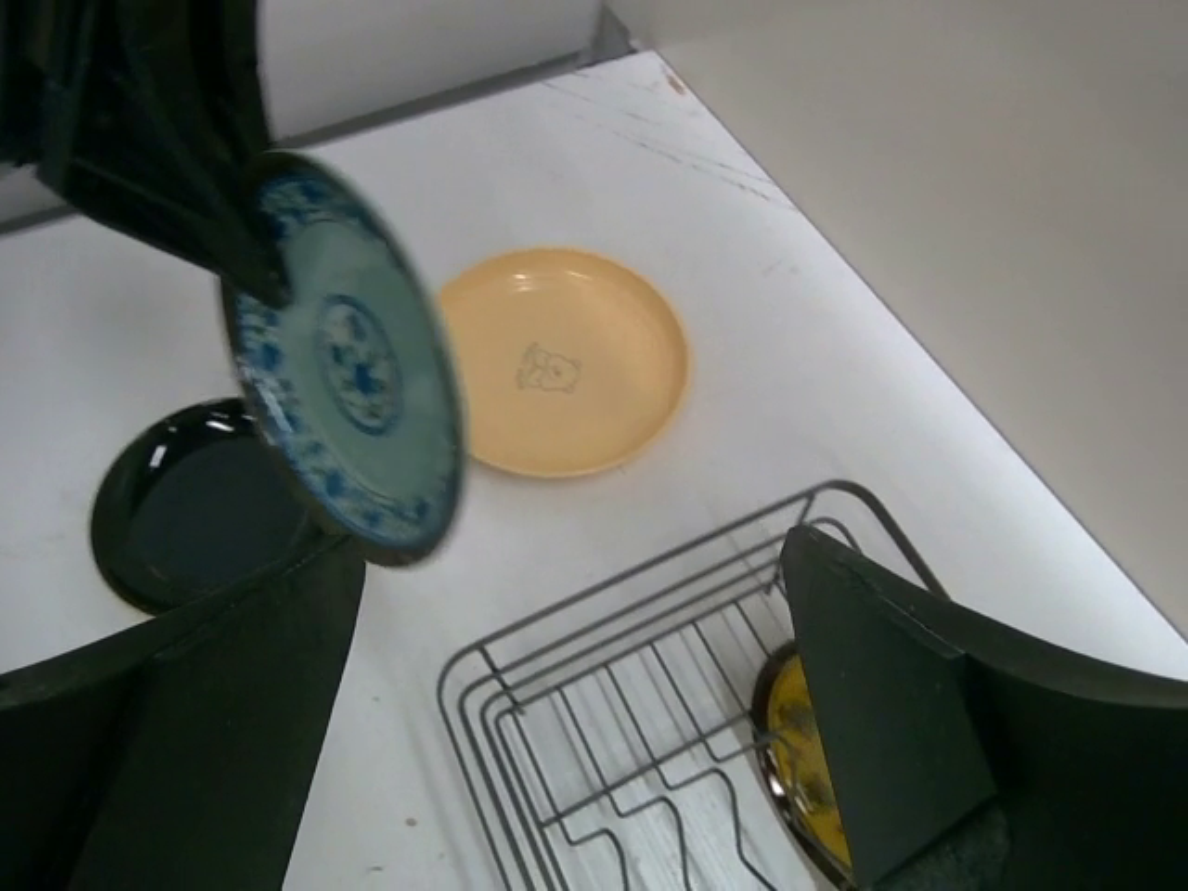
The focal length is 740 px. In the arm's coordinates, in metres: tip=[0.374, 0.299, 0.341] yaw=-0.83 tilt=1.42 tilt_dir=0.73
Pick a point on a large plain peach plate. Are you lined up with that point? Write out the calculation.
Large plain peach plate: at (559, 362)
Going straight down, the gripper lands at: (528, 768)
Gap right in the image ~ 0.010 m
Gap up in the image ~ 0.278 m
Image right, in the arm's axes = (cos(yaw), sin(yaw)) = (cos(-0.83), sin(-0.83)) = (0.675, -0.738)
Image up, in the arm's axes = (-sin(yaw), cos(yaw)) = (0.738, 0.675)
Move = gap right * image right + gap up * image up = 0.010 * (0.675, -0.738) + 0.278 * (0.738, 0.675) = (0.212, 0.180) m
Target = tip + move = (0.374, 0.299) + (0.212, 0.180) = (0.586, 0.479) m
Distance to move = sqrt(0.212**2 + 0.180**2) = 0.278 m
Lined up (within 0.02 m)? 0.278 >= 0.02, so no
